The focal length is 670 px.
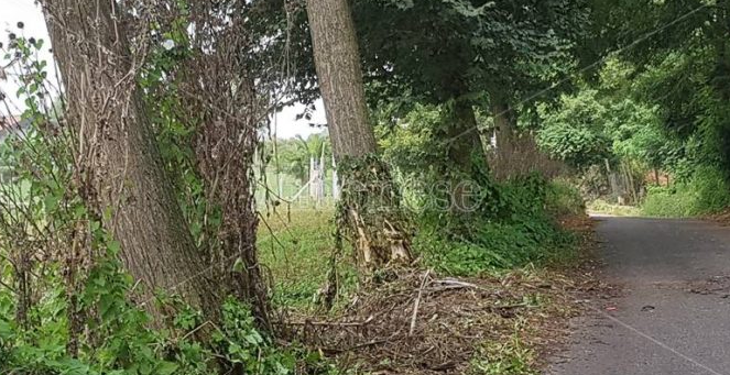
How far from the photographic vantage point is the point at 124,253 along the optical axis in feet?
10.9

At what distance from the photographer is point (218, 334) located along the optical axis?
3.39 m

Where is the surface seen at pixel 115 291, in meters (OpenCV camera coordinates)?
(-1.01, 0.42, 2.71)

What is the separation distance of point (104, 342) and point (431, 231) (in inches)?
239

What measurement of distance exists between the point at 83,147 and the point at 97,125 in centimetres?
12

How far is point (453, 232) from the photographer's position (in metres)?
8.59

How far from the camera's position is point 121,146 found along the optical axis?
10.9 feet

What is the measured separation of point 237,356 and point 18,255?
1.16m

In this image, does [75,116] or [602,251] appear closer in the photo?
[75,116]

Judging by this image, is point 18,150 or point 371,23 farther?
point 371,23

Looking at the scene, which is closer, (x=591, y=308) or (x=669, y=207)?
(x=591, y=308)

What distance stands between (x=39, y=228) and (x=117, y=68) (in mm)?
842

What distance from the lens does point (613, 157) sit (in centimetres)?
3307

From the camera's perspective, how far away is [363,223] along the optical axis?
6.48 metres

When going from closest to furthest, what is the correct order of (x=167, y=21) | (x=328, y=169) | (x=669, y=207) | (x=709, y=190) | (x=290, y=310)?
(x=167, y=21) → (x=290, y=310) → (x=328, y=169) → (x=709, y=190) → (x=669, y=207)

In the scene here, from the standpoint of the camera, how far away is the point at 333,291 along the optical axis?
5.93 m

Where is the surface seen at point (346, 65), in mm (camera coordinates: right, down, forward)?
(-194, -1268, 6949)

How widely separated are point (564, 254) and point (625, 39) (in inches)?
331

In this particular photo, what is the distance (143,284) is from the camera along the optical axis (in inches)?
129

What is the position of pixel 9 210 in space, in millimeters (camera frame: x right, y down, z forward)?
(-1528, 99, 2873)

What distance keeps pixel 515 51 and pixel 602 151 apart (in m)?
25.2

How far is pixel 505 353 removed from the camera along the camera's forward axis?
479 cm

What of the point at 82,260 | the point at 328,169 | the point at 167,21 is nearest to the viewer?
the point at 82,260
